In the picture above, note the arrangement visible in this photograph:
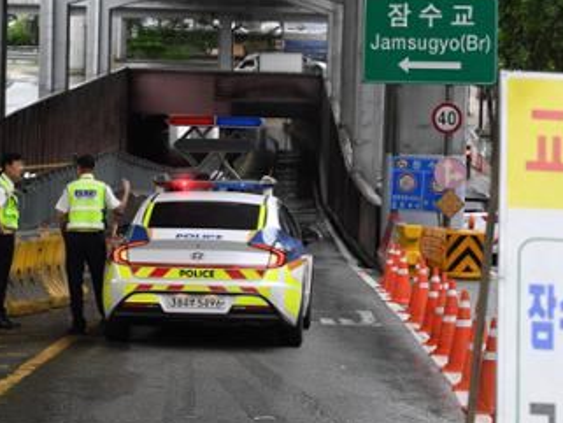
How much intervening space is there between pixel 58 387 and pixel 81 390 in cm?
23

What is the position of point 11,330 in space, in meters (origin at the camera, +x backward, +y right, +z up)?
(-19.89, -2.72, -1.20)

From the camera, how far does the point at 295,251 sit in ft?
61.6

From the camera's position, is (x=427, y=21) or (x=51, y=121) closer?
(x=427, y=21)

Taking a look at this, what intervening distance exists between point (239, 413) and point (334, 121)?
53.2 m

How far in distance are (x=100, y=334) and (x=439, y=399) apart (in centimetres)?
529

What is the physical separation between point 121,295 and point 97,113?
57988 millimetres

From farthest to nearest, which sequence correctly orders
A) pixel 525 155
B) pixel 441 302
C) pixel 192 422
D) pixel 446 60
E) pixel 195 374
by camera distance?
pixel 446 60, pixel 441 302, pixel 195 374, pixel 192 422, pixel 525 155

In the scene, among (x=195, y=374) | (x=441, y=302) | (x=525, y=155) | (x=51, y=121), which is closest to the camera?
(x=525, y=155)

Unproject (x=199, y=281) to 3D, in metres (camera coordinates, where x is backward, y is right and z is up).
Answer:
(-17.82, -0.75, -0.63)

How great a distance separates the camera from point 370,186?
168ft

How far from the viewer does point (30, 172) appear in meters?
60.2

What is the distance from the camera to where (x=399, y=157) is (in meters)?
36.0

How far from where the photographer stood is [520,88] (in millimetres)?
6076

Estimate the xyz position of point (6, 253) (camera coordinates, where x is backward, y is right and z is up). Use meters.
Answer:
(-19.52, -2.72, -0.42)

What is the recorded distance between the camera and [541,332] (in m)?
5.94

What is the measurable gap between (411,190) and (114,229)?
15.8 m

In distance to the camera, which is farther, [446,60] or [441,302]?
[446,60]

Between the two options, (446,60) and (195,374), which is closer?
(195,374)

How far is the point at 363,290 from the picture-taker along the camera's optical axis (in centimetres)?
3058

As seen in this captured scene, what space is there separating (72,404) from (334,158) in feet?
165

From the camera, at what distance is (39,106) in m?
64.3

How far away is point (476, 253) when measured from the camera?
30.5 m
